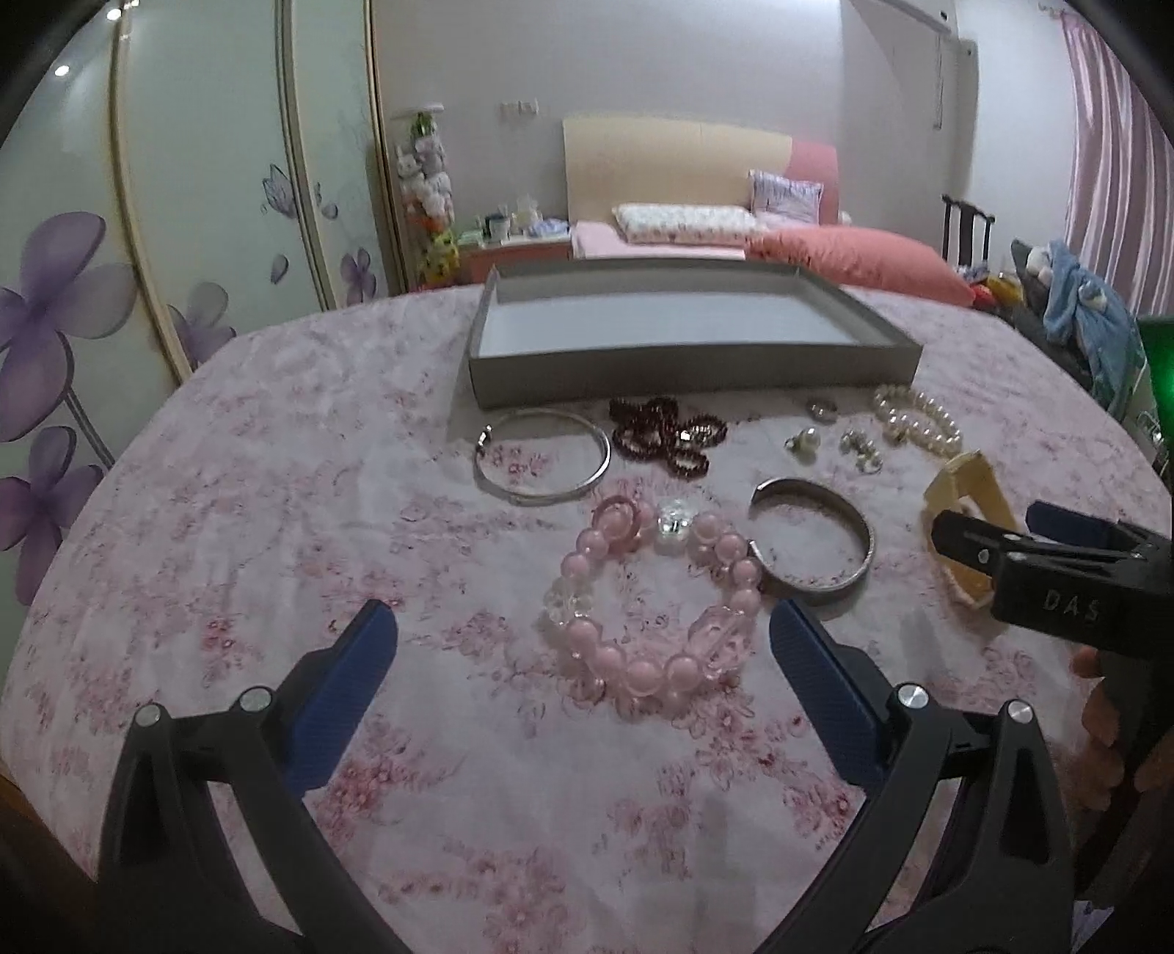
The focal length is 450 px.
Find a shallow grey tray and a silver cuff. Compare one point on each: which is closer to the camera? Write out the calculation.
Shallow grey tray: at (609, 326), depth ~ 35.0 cm
Silver cuff: at (523, 498), depth ~ 20.9 cm
Compare the depths: 20.9 < 35.0
Answer: silver cuff
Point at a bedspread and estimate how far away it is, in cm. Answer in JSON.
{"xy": [499, 813], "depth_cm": 10.8}
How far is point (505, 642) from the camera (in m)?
0.154
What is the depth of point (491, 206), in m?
1.907
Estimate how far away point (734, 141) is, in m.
1.685
